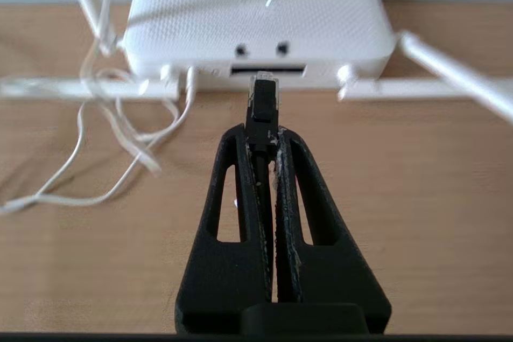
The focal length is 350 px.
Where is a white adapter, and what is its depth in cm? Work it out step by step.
Position in the image: (241, 22)
Edge pixels: (127, 27), (391, 29)
Apparent size = sqrt((391 - 127)^2 + (29 - 27)^2) = 264 px
Actual size: about 19.8 cm
Distance = focal length * actual size / apparent size = 350 * 19.8 / 264 = 26.2 cm
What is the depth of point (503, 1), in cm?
36.8
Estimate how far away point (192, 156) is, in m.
0.25
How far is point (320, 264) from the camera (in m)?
0.08
